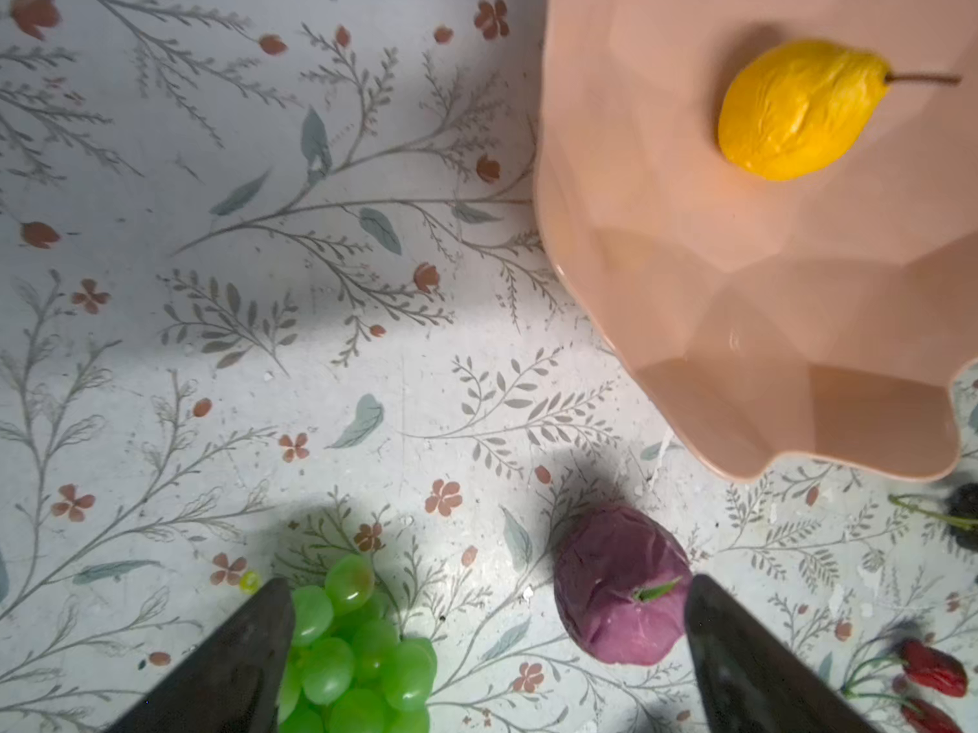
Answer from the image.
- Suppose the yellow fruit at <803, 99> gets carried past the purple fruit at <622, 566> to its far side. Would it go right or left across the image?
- Left.
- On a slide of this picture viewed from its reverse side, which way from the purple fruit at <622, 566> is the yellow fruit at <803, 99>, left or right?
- Left.
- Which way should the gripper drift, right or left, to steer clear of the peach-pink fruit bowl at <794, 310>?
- Left.
